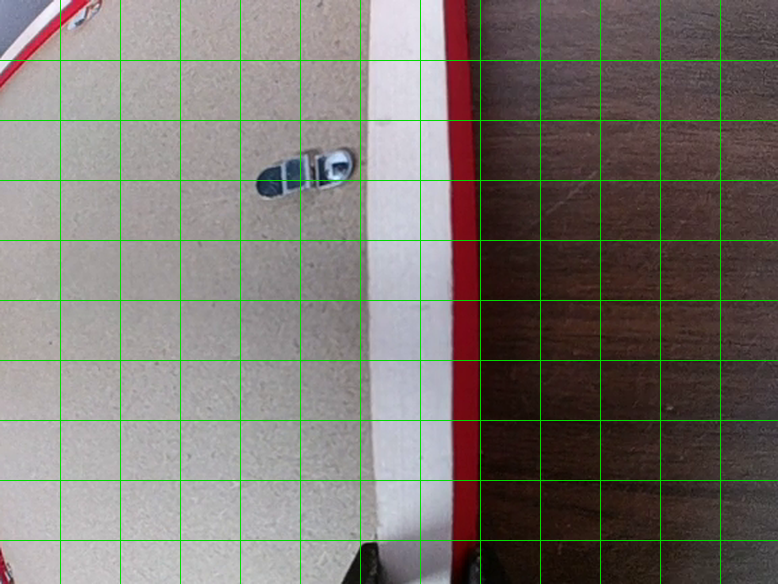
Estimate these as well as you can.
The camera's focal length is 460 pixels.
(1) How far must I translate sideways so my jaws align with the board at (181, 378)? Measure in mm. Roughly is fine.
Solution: 74 millimeters to the left.
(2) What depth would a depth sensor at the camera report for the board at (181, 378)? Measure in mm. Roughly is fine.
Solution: 122 millimeters.
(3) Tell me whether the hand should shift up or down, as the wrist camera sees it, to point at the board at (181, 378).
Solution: Up.
